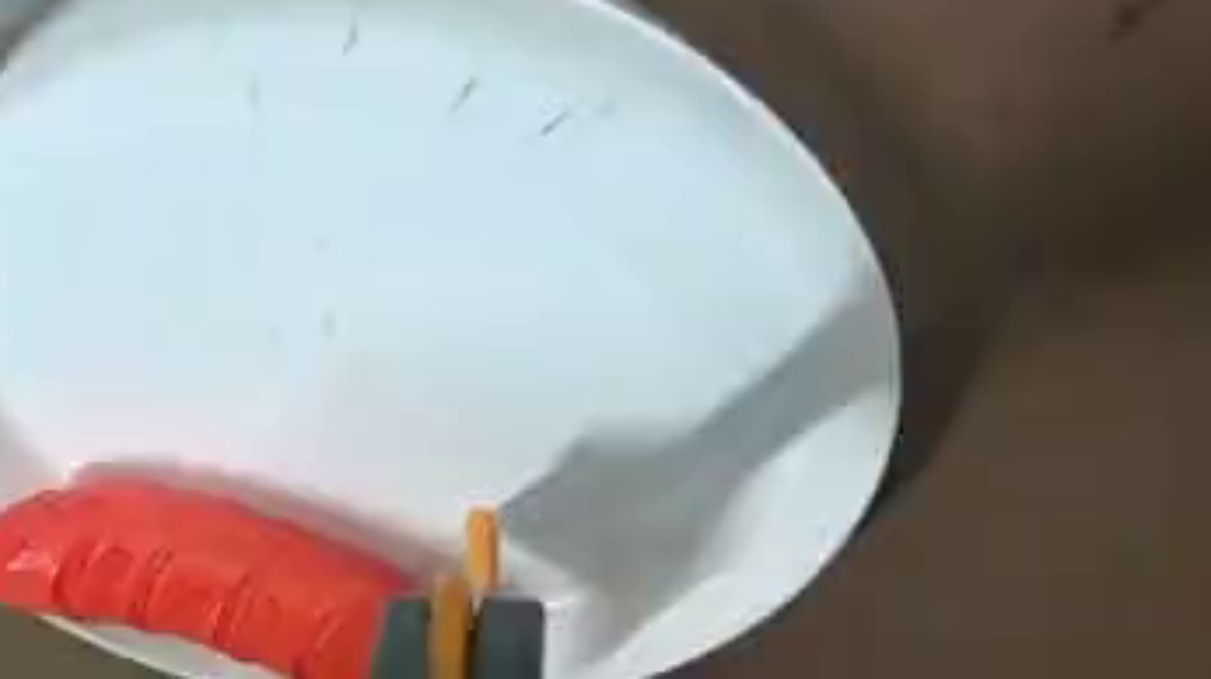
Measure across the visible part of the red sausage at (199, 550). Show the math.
Actual size ≈ 2.6 cm
Edge pixels: (175, 632), (216, 495)
Size in the image = sqrt((216 - 175)^2 + (632 - 495)^2) = 143 px
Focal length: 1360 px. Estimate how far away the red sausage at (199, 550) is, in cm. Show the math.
Distance from the camera = focal length * actual size / size in the image = 1360 * 2.6 / 143 = 24.7 cm
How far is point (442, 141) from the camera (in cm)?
21.5
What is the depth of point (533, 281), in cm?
23.2
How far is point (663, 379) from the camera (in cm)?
24.3
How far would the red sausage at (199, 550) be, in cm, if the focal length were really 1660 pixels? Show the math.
Distance from the camera = focal length * actual size / size in the image = 1660 * 2.6 / 143 = 30.2 cm
